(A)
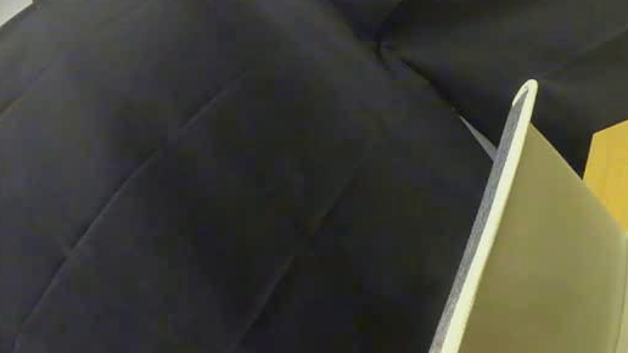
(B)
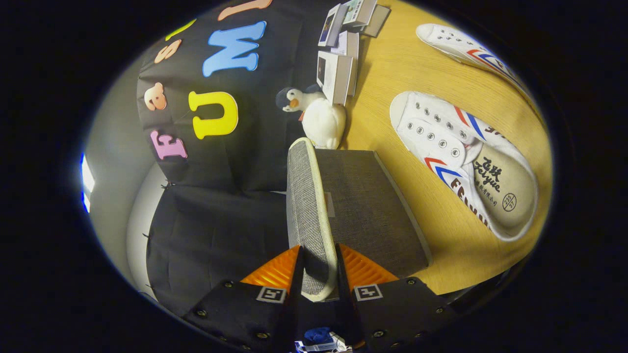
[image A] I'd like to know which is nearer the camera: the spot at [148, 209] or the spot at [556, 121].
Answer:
The spot at [148, 209].
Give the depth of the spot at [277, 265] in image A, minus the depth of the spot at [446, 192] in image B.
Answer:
51.7 centimeters.
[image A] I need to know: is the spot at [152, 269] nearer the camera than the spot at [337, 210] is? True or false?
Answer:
True.
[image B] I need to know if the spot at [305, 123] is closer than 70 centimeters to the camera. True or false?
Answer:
True.
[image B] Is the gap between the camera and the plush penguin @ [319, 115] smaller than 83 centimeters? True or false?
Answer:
True.
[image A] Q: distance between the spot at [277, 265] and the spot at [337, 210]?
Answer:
17.1 centimeters.
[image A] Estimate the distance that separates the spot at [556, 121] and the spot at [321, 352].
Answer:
77.8 centimeters.
